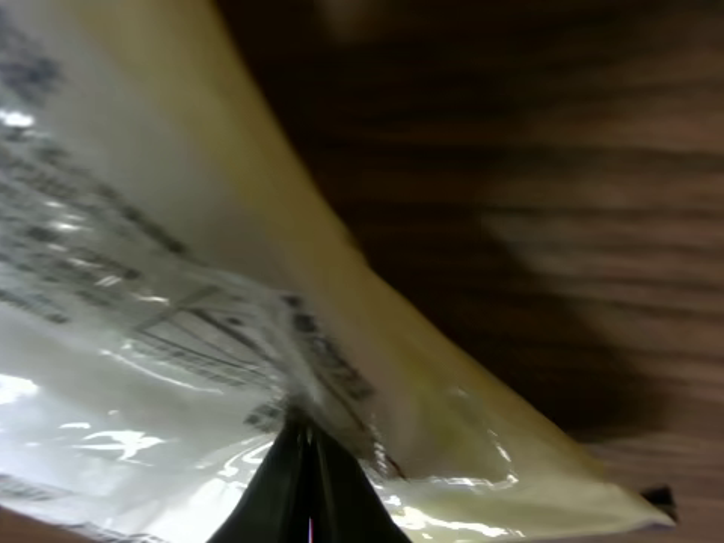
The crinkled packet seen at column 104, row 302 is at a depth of 0.07 m.
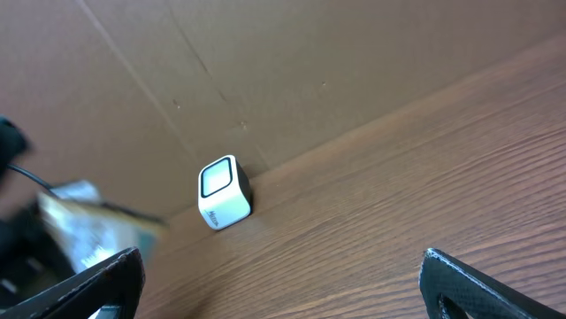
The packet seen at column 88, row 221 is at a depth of 0.28 m.
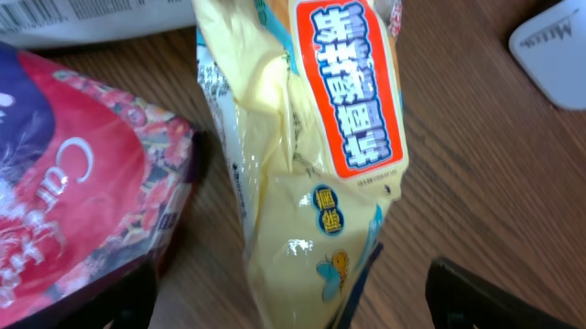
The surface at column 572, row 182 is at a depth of 0.25 m.
